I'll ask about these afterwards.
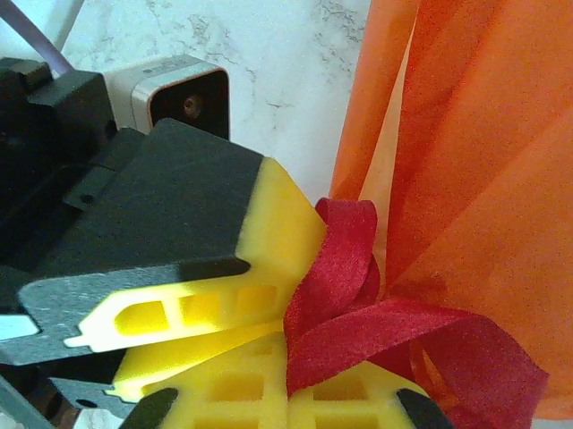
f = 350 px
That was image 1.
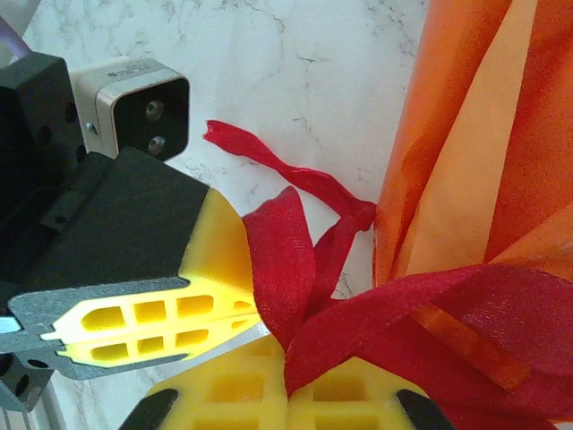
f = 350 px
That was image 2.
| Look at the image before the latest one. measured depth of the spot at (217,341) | 8.4 centimetres |
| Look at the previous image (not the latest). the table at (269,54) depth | 26.6 centimetres |
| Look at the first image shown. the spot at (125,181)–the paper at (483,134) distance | 12.1 centimetres |
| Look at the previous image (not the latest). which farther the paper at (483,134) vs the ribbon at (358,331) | the paper |
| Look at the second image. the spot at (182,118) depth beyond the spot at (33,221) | 7.5 centimetres |
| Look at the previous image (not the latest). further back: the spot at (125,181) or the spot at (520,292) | the spot at (520,292) |
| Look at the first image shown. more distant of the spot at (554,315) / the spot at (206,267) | the spot at (554,315) |
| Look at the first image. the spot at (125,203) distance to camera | 7.3 centimetres |
